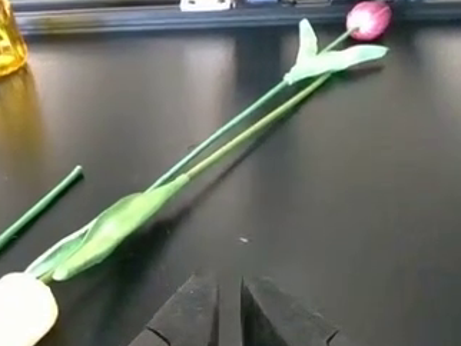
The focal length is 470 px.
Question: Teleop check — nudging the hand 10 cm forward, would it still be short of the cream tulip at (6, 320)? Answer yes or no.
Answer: no

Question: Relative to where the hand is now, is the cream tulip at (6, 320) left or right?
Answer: left

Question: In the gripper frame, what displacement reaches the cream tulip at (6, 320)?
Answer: 8.8 cm to the left, 5.3 cm down, 7.0 cm forward

